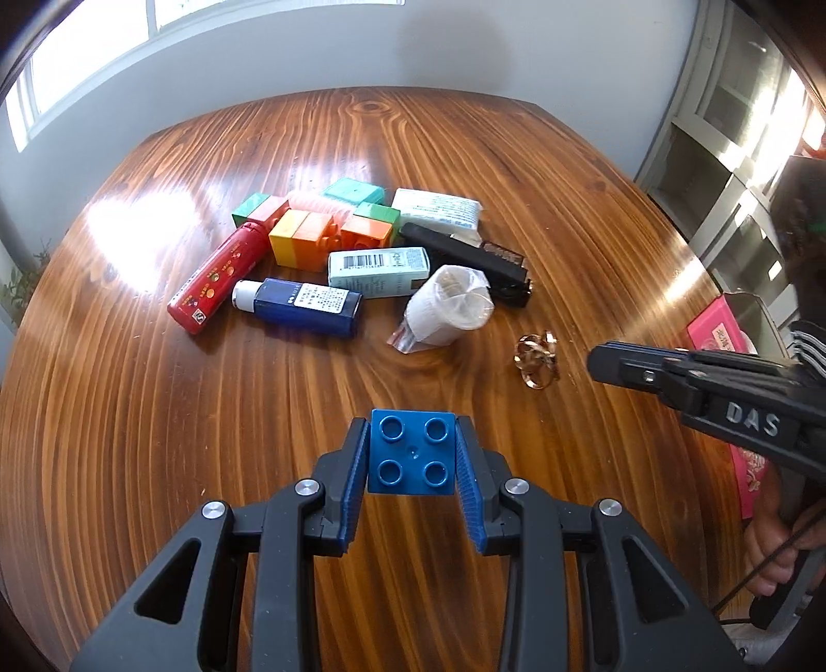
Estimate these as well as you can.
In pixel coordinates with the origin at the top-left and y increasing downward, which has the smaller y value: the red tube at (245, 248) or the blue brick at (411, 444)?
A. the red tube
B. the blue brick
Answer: A
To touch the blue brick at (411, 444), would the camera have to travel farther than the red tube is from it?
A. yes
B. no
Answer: B
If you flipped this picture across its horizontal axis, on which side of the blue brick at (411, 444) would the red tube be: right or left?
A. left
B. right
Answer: A
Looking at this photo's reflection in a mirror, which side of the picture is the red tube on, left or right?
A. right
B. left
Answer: A
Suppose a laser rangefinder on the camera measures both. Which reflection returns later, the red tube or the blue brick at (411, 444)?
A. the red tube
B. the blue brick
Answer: A
